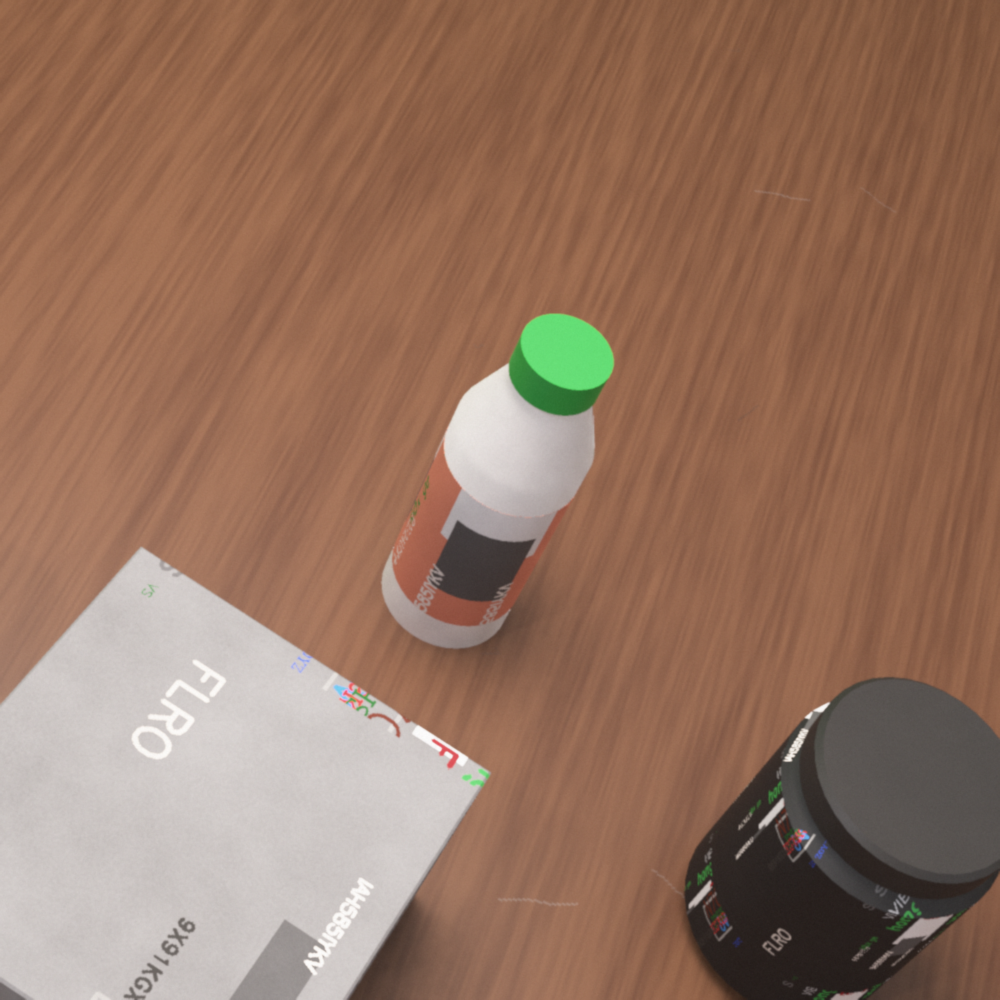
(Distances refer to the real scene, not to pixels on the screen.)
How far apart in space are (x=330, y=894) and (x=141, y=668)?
0.08 m

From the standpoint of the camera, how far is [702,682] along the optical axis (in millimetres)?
726

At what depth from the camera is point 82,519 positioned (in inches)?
27.03

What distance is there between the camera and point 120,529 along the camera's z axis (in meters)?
0.69

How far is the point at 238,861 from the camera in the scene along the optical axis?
1.757 feet

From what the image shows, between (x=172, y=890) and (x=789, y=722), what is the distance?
280 millimetres

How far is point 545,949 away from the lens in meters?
0.64

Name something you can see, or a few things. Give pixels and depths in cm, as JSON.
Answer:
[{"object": "bottle", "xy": [499, 486], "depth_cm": 62.8}]

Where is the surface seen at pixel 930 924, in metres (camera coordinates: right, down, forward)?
(0.129, 0.127, 0.595)

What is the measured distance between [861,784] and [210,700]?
19.2 centimetres

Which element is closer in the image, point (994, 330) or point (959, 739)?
point (959, 739)

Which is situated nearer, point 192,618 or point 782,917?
point 192,618

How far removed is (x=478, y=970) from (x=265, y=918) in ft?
0.41

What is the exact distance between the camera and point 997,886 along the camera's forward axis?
71.2cm

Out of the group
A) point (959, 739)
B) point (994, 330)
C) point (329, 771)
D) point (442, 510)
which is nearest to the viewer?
point (329, 771)

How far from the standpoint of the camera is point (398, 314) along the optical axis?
2.582 ft

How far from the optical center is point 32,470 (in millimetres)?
692

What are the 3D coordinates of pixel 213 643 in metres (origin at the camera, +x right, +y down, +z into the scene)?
(-0.083, 0.041, 0.573)
